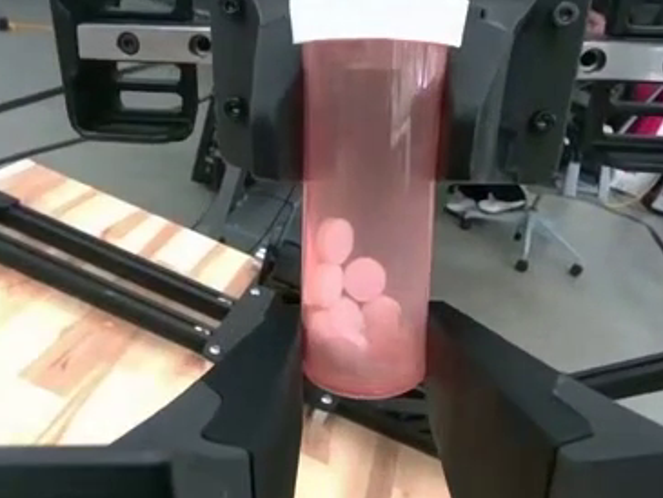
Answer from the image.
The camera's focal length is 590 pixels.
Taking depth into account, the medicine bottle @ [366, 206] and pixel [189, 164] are 2.9 m apart.
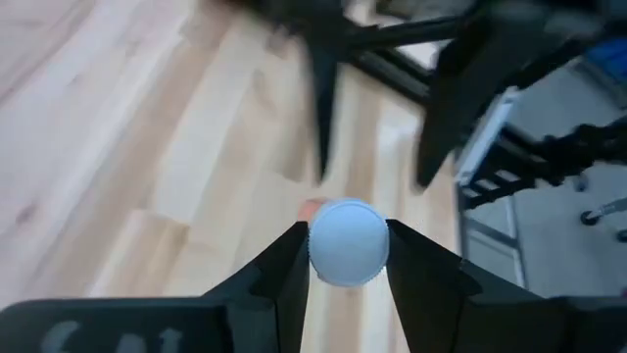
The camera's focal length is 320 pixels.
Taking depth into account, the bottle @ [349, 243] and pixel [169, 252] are 0.2 m apart.
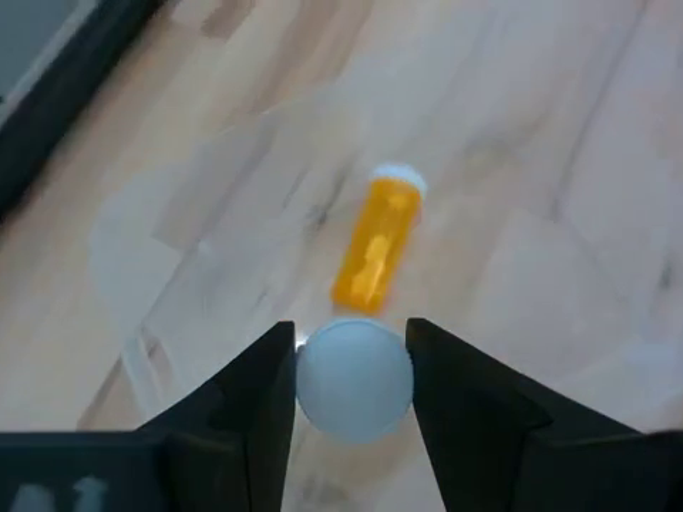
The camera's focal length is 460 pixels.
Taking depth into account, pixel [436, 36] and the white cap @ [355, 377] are 0.2 m apart.
